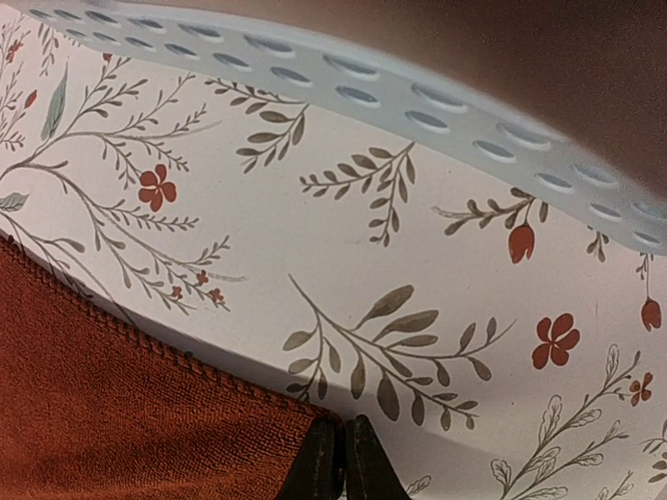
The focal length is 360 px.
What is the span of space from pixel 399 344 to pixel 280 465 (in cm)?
5.3

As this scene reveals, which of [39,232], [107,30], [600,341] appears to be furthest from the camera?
[39,232]

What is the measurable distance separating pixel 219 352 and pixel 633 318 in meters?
0.129

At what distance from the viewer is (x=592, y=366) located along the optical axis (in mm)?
85

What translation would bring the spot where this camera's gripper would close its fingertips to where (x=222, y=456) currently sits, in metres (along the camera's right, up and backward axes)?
(-0.037, -0.013, -0.001)

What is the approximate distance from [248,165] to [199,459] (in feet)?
0.306

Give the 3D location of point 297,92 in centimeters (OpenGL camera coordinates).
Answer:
(-0.9, 3.7, -7.8)

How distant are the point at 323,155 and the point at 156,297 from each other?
0.066 meters

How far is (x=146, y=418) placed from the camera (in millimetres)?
96

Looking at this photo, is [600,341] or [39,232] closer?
[600,341]

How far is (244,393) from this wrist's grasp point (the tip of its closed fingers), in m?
0.030

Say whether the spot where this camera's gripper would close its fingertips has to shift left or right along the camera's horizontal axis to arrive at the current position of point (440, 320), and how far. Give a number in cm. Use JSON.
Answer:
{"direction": "right", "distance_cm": 2.6}

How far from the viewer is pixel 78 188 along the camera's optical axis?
0.339 ft

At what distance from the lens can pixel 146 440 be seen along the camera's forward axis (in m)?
0.096

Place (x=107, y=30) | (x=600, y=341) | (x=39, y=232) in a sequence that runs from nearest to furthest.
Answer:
(x=107, y=30) < (x=600, y=341) < (x=39, y=232)

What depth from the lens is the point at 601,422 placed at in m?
0.084

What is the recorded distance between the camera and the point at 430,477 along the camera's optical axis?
0.092 metres

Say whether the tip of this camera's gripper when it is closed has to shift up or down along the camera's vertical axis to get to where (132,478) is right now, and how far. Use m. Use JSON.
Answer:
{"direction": "down", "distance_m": 0.031}

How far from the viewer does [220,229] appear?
0.097m

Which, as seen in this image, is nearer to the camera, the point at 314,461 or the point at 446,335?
the point at 314,461

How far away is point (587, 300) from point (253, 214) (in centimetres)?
9.9

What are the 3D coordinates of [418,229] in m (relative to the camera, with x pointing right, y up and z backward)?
(0.021, 0.005, -0.090)

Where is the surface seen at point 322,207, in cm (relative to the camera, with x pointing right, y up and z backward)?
(-0.3, 1.1, -9.3)

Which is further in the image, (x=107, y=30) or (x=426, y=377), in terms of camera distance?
(x=426, y=377)

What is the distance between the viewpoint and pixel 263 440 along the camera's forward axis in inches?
3.72

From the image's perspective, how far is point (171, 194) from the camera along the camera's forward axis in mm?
98

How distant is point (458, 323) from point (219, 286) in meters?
0.067
